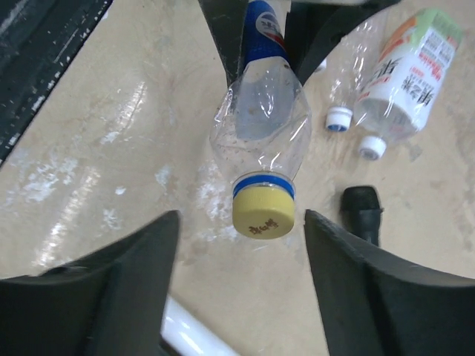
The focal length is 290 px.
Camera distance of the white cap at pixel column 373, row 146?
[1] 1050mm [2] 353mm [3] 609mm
2
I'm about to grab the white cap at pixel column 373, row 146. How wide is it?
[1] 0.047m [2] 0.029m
2
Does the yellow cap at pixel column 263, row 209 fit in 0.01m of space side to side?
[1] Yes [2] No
2
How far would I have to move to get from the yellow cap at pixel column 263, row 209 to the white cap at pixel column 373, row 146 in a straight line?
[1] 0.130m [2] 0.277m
2
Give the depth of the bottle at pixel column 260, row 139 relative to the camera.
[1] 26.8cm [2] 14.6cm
2
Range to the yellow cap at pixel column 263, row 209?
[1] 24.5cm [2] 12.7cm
2
